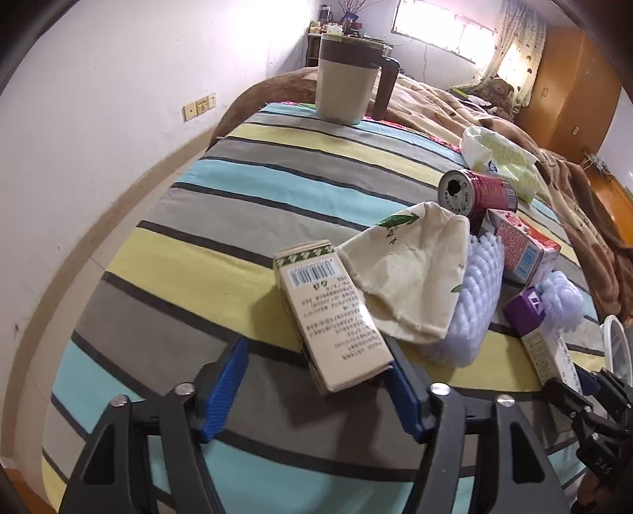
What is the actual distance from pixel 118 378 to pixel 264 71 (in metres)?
1.87

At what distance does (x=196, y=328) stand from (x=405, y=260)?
127mm

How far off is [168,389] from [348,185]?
0.20 meters

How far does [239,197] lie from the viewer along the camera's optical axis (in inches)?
7.13

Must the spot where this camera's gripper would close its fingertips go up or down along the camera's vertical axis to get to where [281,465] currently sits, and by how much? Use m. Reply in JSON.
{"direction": "down", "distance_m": 0.054}

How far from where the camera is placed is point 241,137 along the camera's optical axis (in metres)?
0.24

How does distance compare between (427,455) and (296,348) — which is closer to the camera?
(427,455)

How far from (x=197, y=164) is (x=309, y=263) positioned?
0.596ft

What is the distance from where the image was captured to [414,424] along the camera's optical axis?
2.56 inches

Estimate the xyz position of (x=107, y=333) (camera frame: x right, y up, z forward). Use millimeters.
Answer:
(-129, -35, 109)

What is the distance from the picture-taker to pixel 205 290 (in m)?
0.14

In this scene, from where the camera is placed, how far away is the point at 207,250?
151 millimetres

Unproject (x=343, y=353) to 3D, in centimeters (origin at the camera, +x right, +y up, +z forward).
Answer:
(1.2, -3.0, 9.2)

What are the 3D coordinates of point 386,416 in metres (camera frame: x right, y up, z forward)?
(0.037, -0.072, 0.107)

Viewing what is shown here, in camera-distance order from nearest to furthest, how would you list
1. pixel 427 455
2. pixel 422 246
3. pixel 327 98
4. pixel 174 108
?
pixel 427 455, pixel 422 246, pixel 327 98, pixel 174 108

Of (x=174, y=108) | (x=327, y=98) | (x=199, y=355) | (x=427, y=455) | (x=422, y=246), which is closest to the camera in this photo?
(x=427, y=455)

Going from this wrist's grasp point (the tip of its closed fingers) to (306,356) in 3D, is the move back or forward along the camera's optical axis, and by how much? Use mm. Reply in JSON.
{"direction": "back", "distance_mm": 21}

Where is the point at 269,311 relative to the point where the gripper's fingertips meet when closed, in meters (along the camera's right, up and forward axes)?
(-0.024, 0.016, 0.002)

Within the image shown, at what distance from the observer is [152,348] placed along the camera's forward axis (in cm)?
11.1

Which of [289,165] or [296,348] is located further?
[289,165]

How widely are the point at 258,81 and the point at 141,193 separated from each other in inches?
43.06

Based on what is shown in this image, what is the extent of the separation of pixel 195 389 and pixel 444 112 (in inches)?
40.85

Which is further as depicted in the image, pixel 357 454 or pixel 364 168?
pixel 364 168

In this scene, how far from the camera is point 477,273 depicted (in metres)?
0.12

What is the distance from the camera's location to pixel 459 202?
180 mm

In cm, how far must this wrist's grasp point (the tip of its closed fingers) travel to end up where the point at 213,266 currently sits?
7.7

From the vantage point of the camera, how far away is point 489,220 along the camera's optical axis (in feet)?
0.54
